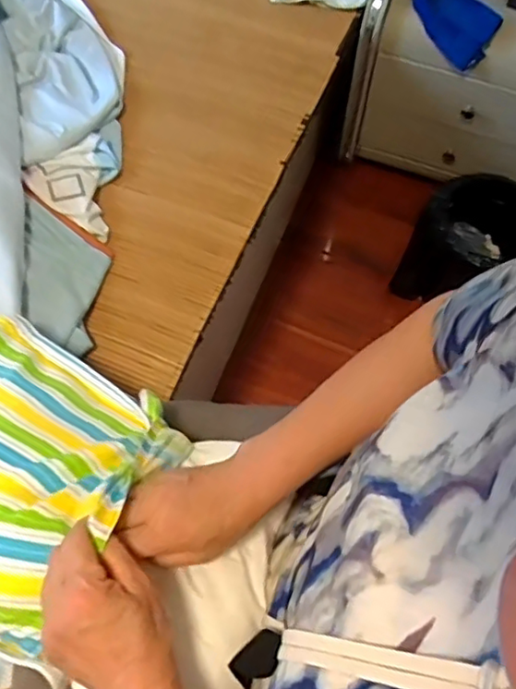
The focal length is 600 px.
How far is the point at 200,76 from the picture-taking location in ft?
3.387

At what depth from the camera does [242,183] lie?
0.935 meters

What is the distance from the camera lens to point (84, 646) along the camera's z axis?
41.0 cm

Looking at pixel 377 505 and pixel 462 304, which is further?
pixel 462 304

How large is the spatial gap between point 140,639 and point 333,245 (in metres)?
1.192

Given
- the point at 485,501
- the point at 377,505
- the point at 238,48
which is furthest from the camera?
the point at 238,48

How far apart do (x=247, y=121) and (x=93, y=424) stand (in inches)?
24.57

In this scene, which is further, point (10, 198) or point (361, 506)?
point (10, 198)

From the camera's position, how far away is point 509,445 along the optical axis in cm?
28.7

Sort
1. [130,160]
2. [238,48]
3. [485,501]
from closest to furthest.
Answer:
[485,501] → [130,160] → [238,48]

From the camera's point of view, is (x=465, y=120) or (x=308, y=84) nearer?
(x=308, y=84)

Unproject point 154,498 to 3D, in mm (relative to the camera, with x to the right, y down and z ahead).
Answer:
(-80, 118, 483)

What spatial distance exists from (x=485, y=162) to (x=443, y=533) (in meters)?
1.199

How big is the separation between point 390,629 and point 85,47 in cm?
101.6

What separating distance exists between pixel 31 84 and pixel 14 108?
63 mm

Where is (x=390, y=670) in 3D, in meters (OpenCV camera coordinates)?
(0.064, 0.157, 0.306)

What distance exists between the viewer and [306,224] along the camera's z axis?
147.2 centimetres

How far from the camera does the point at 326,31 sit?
43.46 inches

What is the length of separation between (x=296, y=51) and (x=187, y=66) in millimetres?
209

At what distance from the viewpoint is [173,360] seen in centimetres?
80.6

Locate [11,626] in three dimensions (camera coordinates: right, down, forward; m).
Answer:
(-0.183, 0.208, 0.477)

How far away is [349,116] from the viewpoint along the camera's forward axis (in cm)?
130.2

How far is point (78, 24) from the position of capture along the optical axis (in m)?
1.038
